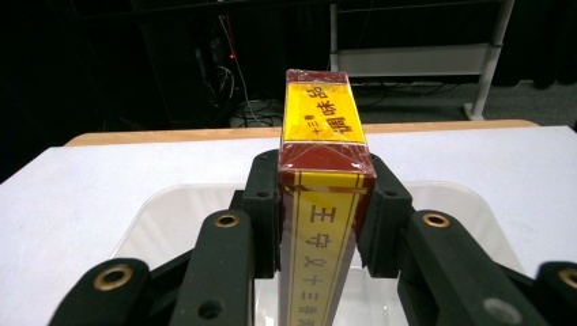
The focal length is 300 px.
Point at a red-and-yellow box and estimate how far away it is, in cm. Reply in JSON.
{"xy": [325, 166], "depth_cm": 7.9}
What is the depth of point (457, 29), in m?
1.536
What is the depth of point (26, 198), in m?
0.405
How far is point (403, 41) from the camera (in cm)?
162.9
